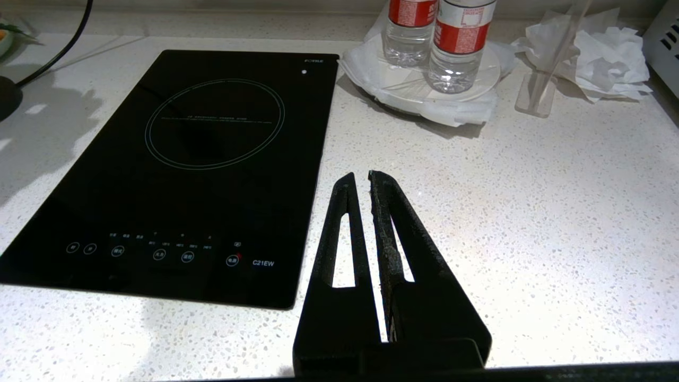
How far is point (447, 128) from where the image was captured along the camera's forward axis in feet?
1.508

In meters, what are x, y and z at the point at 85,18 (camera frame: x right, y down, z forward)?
(-0.415, -0.287, 0.552)

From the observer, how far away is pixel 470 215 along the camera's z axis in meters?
0.375

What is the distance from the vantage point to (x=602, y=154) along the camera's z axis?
1.406 ft

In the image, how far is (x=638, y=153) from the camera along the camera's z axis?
42.9cm

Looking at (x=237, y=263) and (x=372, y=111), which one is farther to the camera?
(x=372, y=111)

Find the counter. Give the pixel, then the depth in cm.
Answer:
(530, 211), 37.7 cm

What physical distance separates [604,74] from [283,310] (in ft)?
1.741

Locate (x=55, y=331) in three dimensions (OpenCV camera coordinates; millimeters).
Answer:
(-258, 125, 307)

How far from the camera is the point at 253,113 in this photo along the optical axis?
480mm

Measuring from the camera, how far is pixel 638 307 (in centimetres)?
31.1

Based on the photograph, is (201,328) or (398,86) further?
(398,86)

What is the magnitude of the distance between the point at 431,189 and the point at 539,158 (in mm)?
151

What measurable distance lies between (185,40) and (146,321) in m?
0.504

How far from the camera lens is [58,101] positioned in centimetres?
51.5

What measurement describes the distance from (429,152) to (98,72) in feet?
1.798

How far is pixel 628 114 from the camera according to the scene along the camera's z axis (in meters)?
0.475

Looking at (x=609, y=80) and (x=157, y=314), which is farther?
(x=609, y=80)
